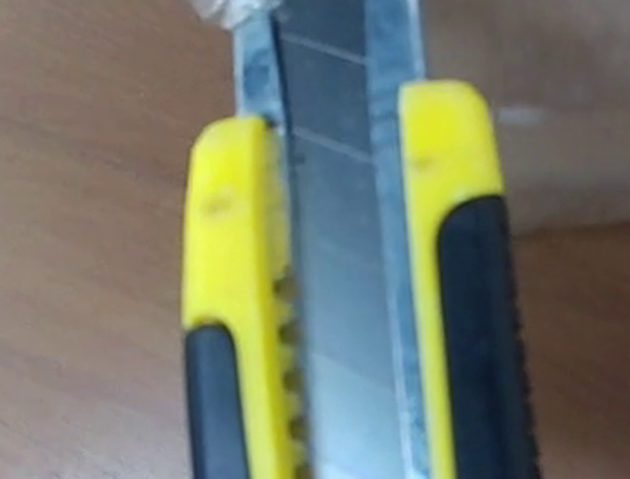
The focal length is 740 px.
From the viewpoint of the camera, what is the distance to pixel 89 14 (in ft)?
0.907

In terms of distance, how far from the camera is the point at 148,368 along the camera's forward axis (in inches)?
9.48

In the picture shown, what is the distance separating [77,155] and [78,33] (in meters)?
0.053

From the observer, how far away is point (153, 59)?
265 millimetres

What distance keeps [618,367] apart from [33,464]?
0.205 meters

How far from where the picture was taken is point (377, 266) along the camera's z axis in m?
0.063

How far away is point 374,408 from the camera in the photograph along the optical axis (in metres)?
0.061

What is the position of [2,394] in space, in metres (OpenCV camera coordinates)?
(-0.119, 0.054, 0.250)

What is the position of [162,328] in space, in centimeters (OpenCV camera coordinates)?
(-5.2, 2.9, 24.3)

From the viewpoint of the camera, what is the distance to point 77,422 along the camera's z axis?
0.794ft

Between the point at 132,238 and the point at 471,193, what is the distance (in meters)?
0.209

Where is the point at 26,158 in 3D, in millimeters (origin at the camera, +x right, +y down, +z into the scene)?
(-114, -33, 267)

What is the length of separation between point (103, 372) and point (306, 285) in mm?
198

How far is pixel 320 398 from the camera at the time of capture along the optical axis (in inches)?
2.44

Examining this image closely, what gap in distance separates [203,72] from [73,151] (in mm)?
57

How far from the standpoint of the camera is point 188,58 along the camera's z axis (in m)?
0.262

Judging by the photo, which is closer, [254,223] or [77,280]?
[254,223]

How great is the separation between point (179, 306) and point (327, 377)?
0.613 feet

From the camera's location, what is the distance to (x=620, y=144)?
0.502 feet

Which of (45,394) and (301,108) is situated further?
(45,394)
